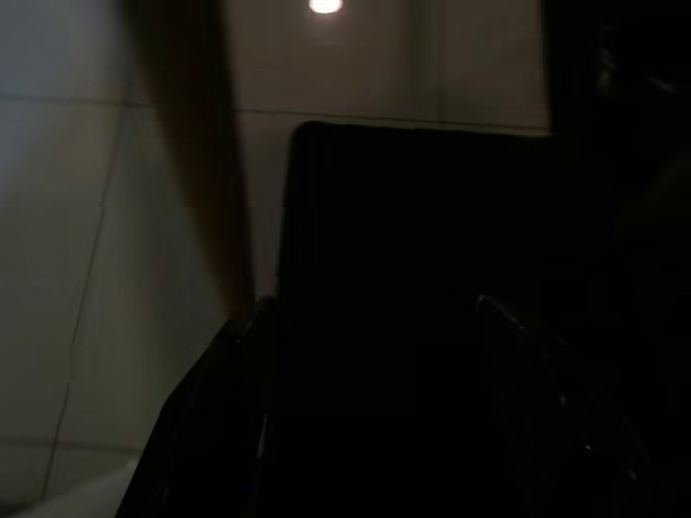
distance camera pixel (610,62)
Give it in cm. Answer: Estimated at 80.2 centimeters.
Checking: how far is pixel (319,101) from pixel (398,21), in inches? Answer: They're about 10.1 inches apart.
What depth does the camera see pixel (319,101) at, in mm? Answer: I'd estimate 835 millimeters.
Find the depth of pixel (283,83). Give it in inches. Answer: Approximately 33.4 inches.
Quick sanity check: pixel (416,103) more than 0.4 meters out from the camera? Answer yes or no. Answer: Yes.
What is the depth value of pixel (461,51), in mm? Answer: Somewhere near 869 millimeters.
